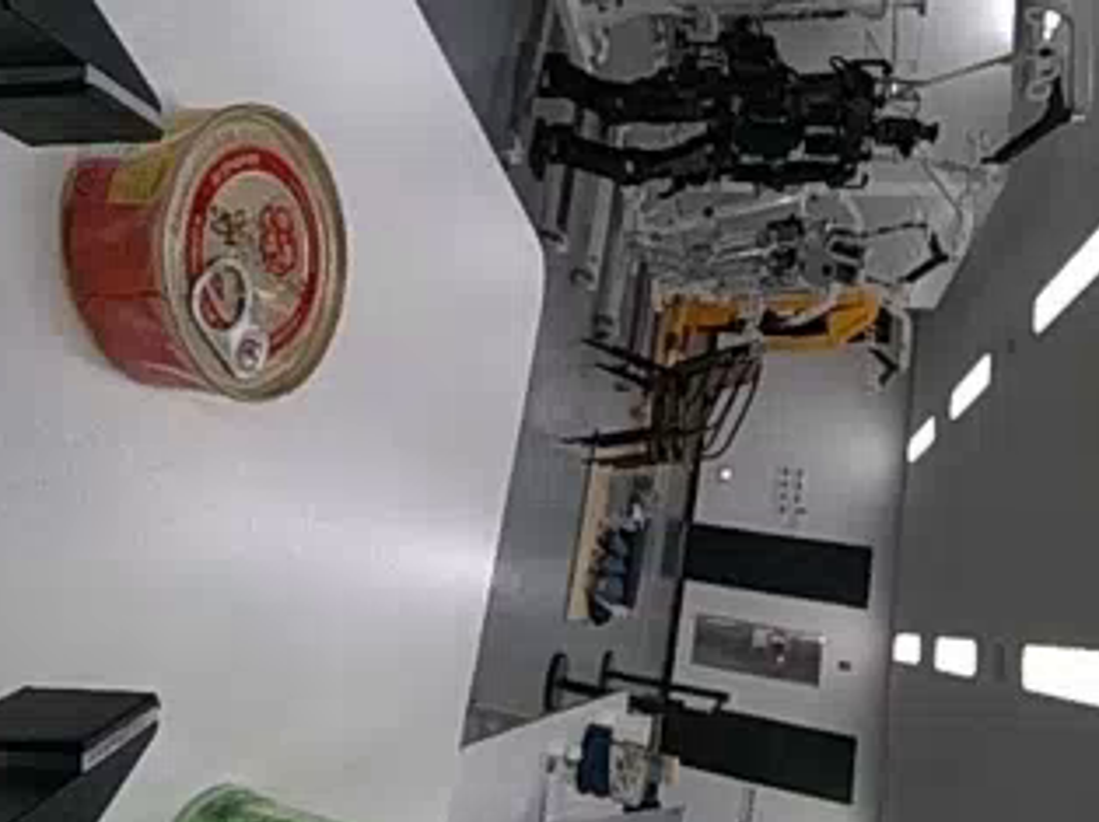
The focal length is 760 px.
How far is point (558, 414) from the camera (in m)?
3.827
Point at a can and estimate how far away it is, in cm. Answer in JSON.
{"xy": [204, 253], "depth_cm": 18.6}
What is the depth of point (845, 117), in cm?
243.4
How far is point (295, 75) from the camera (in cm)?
27.4
